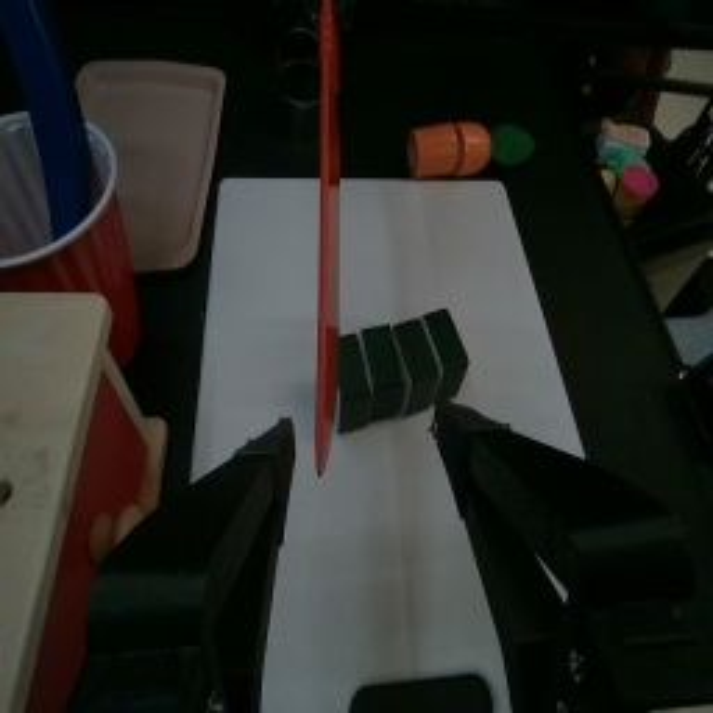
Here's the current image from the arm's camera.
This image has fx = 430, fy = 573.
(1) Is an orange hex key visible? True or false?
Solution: false
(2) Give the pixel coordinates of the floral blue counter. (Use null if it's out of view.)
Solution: null
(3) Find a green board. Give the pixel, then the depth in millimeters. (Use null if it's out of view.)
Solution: null
(4) Let me check the distance from pixel (533,151) to the white cutting board at (430,558). (Use null if it's out of view.)
Solution: Around 364mm, point to point.
(5) pink plate visible? True or false?
Solution: true
